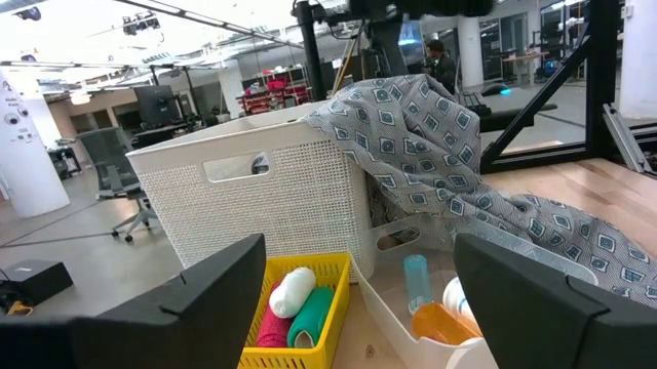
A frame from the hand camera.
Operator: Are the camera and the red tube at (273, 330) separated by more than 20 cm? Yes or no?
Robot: yes
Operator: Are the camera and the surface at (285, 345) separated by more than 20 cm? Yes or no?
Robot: yes
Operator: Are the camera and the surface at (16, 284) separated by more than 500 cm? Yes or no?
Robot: no
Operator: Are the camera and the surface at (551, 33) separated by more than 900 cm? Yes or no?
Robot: no
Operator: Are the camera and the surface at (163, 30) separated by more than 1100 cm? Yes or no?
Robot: no
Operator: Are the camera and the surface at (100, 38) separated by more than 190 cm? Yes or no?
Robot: yes
